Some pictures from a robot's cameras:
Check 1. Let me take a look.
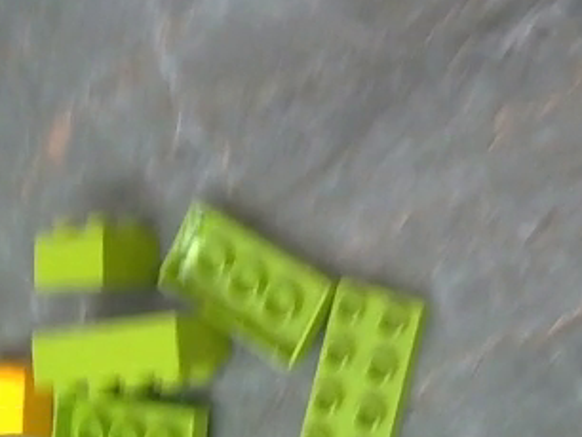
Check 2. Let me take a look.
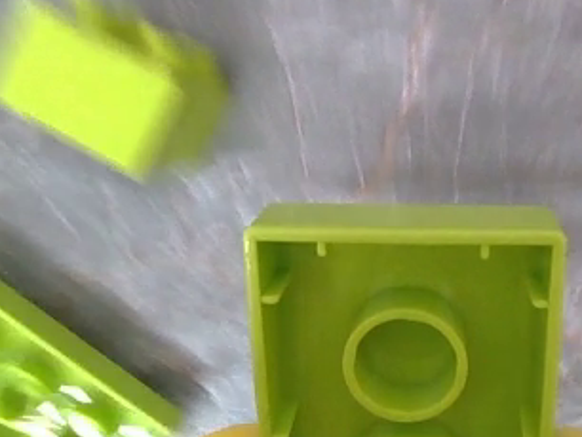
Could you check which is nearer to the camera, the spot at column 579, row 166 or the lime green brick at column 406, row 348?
The lime green brick at column 406, row 348
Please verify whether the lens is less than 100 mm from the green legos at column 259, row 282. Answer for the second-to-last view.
No
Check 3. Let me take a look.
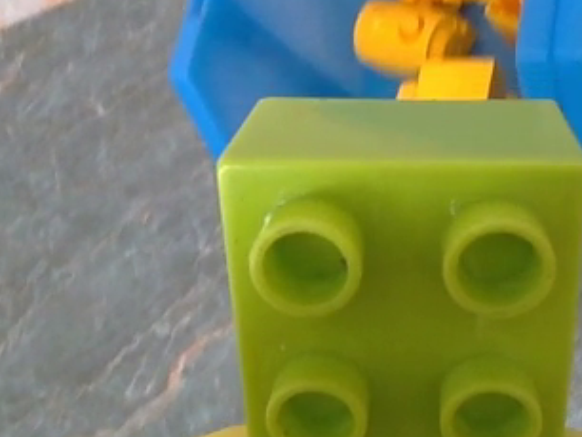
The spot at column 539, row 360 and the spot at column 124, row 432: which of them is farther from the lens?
The spot at column 124, row 432
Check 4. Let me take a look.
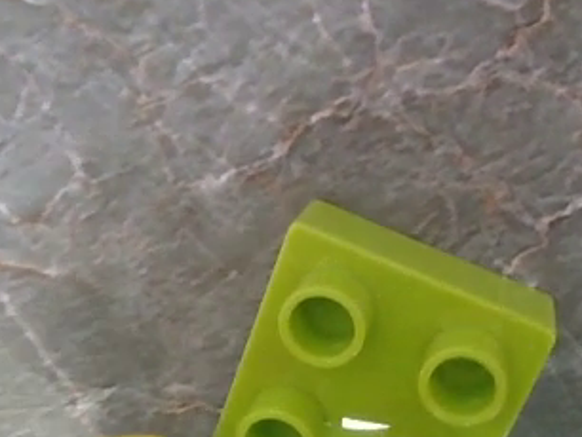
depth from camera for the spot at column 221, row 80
89 mm
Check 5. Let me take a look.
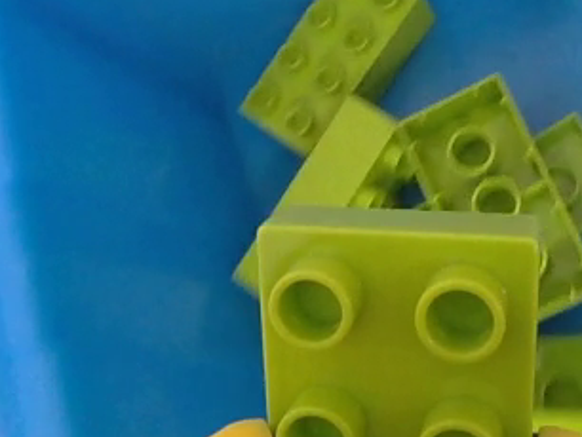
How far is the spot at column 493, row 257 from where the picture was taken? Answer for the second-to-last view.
86 mm
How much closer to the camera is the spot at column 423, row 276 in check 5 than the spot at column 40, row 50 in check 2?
61 mm
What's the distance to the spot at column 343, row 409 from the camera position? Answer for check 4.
86 mm
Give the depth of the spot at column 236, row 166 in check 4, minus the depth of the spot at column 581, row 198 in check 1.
-136 mm
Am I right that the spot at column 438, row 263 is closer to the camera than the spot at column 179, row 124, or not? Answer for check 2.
Yes
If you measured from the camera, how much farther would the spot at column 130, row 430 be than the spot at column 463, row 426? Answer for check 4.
26 mm
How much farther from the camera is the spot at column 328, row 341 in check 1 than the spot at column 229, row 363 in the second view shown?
87 mm
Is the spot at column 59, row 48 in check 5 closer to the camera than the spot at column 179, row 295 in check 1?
Yes
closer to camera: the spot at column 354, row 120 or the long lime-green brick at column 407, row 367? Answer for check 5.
The long lime-green brick at column 407, row 367
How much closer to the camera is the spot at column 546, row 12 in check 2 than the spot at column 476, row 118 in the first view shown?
99 mm
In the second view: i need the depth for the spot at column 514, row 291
80 mm
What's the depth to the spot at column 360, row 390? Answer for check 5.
83 mm
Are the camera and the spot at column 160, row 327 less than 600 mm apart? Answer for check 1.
Yes
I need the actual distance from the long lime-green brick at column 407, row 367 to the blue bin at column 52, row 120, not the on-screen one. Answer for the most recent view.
129 mm
